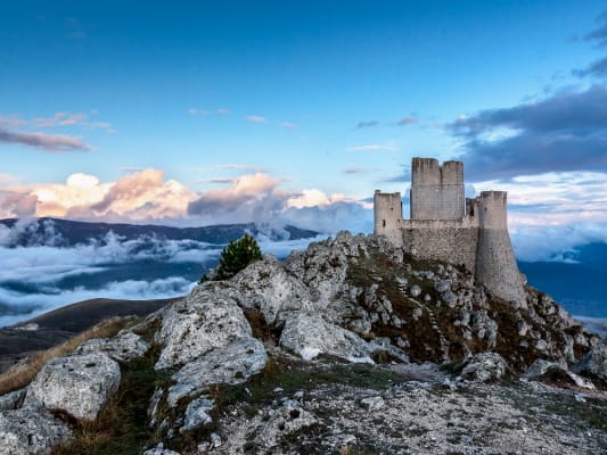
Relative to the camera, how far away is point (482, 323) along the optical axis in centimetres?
4190

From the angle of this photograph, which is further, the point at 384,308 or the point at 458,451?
the point at 384,308

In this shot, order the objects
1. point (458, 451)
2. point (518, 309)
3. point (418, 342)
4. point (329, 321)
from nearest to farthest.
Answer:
point (458, 451) → point (329, 321) → point (418, 342) → point (518, 309)

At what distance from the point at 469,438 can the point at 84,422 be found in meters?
9.37

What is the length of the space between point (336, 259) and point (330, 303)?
4.59m

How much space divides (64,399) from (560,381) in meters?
15.5

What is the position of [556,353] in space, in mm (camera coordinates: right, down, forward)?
(22568, 11250, 44035)

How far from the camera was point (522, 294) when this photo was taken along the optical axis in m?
54.7

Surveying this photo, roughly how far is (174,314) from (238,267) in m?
17.3

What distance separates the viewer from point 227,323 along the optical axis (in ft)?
57.2

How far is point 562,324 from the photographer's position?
2111 inches

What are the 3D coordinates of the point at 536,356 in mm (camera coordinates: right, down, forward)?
(19713, 10930, 41643)

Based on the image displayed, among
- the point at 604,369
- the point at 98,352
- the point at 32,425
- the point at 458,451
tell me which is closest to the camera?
the point at 458,451

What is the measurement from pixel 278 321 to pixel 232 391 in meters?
8.61

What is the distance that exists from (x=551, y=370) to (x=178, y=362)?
12821mm

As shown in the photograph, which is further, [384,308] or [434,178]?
[434,178]

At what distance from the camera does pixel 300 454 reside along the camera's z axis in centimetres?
956

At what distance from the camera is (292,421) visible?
10521 mm

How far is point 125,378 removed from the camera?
48.6ft

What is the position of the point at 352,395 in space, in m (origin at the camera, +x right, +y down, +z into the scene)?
(1.26, 4.32, 12.65)

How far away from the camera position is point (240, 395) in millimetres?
12255

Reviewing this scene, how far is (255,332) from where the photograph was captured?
19.2 metres

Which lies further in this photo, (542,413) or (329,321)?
(329,321)
